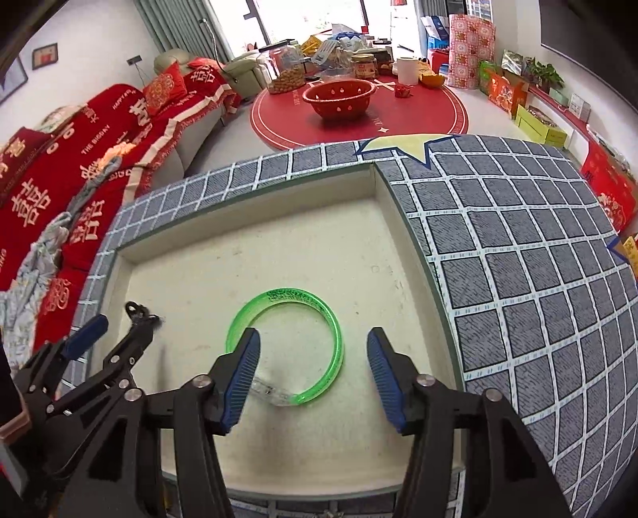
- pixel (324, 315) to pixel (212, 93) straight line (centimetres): 194.4
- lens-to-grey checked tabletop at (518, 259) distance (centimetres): 14.2
